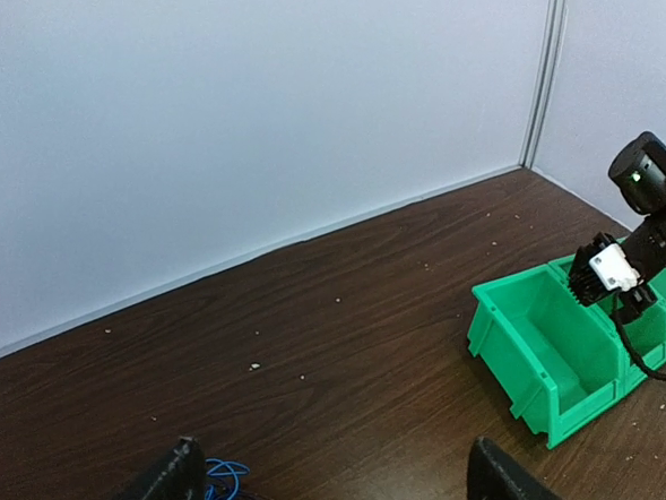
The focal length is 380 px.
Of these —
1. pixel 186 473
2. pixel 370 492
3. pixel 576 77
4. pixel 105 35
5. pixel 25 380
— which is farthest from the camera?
pixel 576 77

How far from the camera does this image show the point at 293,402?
367mm

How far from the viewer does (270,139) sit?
49.7cm

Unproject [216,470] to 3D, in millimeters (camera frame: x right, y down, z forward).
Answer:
(-104, 195, 289)

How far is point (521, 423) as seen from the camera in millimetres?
334

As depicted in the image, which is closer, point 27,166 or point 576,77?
point 27,166

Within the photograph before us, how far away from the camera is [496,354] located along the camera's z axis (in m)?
0.360

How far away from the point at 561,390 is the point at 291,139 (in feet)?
1.550

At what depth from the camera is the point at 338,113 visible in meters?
0.532

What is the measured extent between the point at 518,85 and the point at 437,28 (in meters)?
0.290

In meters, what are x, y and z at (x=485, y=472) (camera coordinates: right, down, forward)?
(0.038, 0.054, 0.077)

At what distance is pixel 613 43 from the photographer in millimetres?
557

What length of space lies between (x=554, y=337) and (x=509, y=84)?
54.9cm

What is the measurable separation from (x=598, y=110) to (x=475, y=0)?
1.212ft

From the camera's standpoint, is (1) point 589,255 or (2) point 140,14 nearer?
(2) point 140,14

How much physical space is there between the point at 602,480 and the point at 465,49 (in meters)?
0.667

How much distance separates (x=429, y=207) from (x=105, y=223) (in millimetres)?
517

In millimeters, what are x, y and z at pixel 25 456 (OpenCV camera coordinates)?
(-343, 225, 282)

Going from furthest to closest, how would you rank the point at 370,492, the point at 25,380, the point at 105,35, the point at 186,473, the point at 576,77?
the point at 576,77 → the point at 25,380 → the point at 105,35 → the point at 370,492 → the point at 186,473

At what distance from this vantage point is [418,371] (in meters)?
0.395

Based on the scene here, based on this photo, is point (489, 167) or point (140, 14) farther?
point (489, 167)

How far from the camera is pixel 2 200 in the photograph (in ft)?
1.088

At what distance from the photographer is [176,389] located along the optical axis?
0.373m
